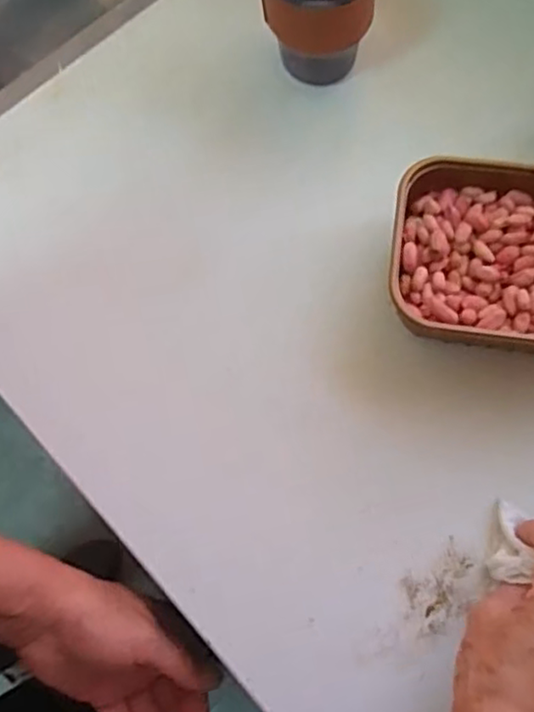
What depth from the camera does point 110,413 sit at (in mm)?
486

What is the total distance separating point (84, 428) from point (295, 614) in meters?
0.192

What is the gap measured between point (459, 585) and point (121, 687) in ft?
0.773

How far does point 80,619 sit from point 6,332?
210mm

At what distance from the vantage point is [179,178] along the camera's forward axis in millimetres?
539

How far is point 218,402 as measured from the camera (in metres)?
0.488

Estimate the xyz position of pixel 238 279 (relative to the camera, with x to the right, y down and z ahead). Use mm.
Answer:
(-21, -61, 513)

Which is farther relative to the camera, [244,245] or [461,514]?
[244,245]

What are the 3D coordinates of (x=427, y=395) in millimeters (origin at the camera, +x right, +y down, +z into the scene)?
(114, 27, 463)

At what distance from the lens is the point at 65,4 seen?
828mm

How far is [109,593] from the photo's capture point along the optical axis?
0.443m

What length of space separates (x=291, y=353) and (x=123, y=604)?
0.658 feet

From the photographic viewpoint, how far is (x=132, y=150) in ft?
1.796

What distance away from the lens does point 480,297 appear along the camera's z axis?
43.9cm

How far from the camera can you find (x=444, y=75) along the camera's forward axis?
0.519 meters

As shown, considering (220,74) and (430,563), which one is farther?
(220,74)

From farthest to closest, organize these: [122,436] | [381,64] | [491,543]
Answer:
1. [381,64]
2. [122,436]
3. [491,543]

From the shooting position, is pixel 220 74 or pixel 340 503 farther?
pixel 220 74

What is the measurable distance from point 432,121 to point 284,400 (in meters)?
0.254

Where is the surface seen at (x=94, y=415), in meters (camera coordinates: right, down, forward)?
(-0.122, 0.040, 0.486)

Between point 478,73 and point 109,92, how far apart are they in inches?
12.24

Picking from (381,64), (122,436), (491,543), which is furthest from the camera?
(381,64)

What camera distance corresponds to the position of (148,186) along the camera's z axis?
0.542m
